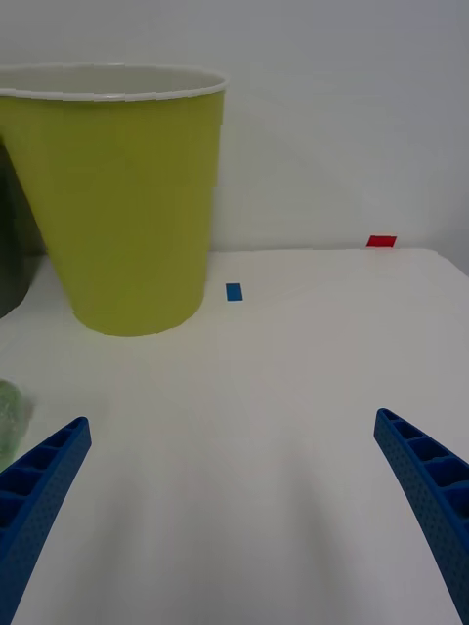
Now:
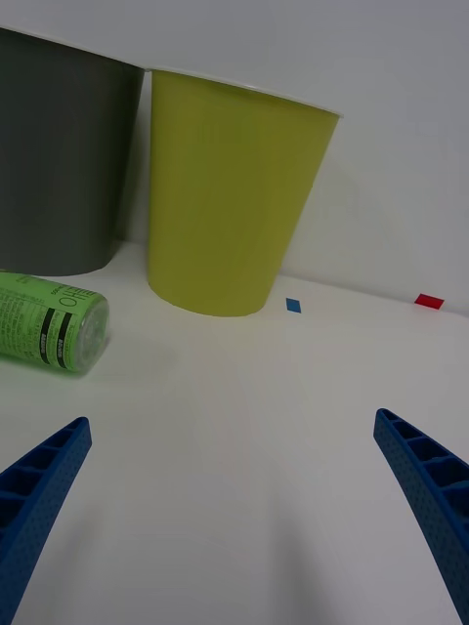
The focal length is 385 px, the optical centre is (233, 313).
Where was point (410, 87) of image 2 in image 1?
[311, 8]
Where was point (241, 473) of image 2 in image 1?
[185, 540]
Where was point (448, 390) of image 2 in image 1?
[402, 356]
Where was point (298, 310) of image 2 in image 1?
[239, 296]
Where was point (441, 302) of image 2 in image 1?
[394, 239]
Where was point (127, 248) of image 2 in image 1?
[46, 265]
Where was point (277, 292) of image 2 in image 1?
[214, 278]
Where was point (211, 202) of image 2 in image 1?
[99, 228]
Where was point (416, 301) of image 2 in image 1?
[368, 244]
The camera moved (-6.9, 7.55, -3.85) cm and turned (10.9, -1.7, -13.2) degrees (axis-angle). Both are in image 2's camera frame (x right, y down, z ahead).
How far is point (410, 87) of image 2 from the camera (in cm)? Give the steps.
In image 1: (311, 8)
Lens distortion: too large to triangulate
Estimated depth ≈ 47.3 cm
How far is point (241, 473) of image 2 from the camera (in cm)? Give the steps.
In image 1: (185, 540)
Lens distortion: small
With the camera's turn undone = (185, 540) rotated by (-10.9, 1.7, 13.2) degrees = (124, 631)
Parallax in y = 631 - 473 = 158 px
Pixels from centre = 631 - 313 = 318 px
Depth = (focal length × move down - pixels from centre × move ahead) / parallax = (385 × 7.55 - 318 × (-3.85)) / 158 = (2906.75 - (-1224.3)) / 158 = 4131.05 / 158 = 26.1 cm
